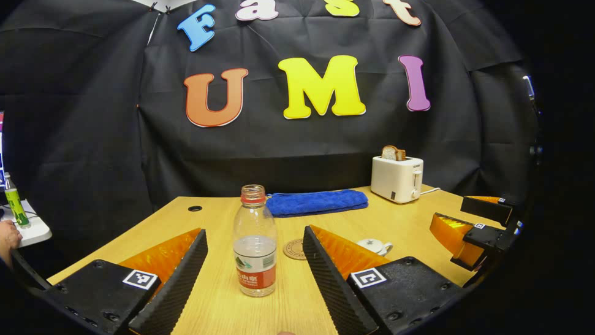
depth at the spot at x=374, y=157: 0.725 metres
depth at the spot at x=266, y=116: 0.729 metres
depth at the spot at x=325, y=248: 0.121 metres
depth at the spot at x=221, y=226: 0.494 metres
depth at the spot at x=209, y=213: 0.578 metres
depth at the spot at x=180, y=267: 0.080 metres
